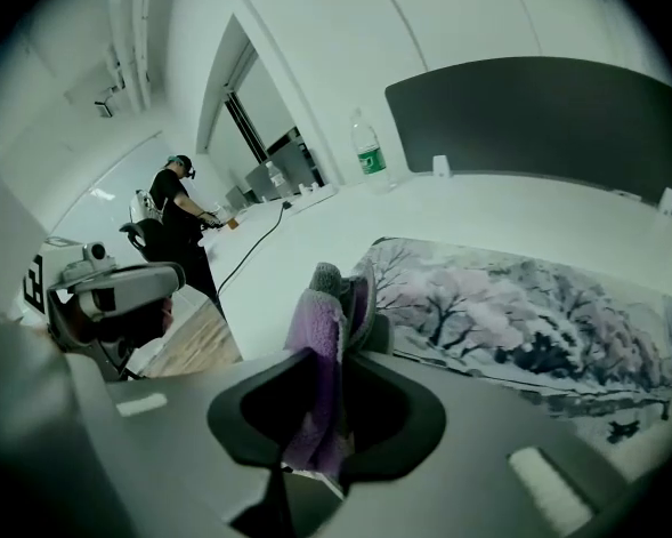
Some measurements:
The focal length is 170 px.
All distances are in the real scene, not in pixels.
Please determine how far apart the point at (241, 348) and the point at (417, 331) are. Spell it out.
ten inches
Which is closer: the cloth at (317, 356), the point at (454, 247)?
the cloth at (317, 356)
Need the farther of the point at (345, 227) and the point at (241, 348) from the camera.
the point at (345, 227)
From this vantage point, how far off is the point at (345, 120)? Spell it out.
twenty inches
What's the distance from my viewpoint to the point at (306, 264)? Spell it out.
thirteen inches
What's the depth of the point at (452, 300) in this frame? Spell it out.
seven inches
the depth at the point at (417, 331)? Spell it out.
six inches
